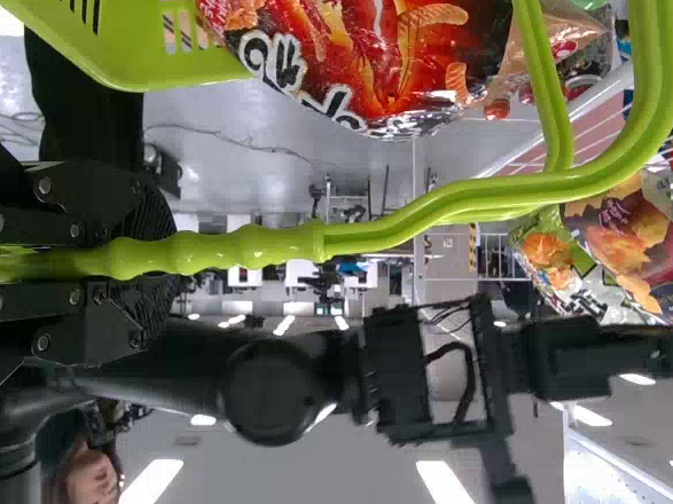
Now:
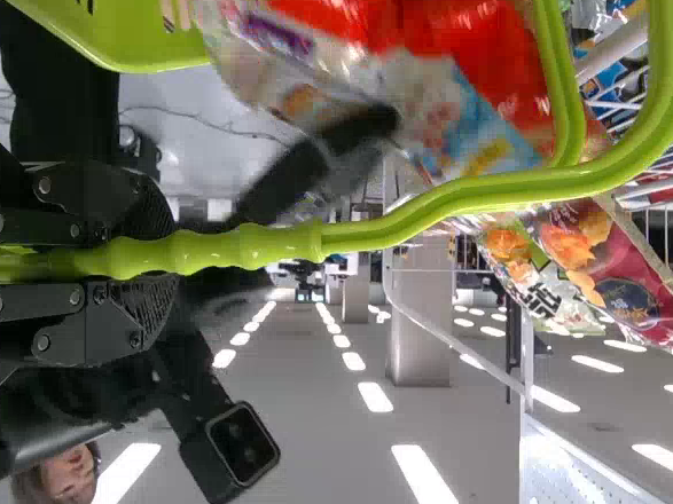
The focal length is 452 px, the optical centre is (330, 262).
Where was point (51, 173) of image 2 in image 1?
on the gripper
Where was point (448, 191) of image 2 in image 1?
moved
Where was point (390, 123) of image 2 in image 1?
moved
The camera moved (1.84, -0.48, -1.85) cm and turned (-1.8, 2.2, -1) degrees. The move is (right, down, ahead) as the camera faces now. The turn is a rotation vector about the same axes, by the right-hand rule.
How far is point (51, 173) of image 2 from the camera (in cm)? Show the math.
Match in image 1: it moves with the camera, so can't triangulate
Estimated depth ≈ 13.0 cm
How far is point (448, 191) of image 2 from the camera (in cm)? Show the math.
Match in image 1: it moved, so can't triangulate
Estimated depth ≈ 13.9 cm
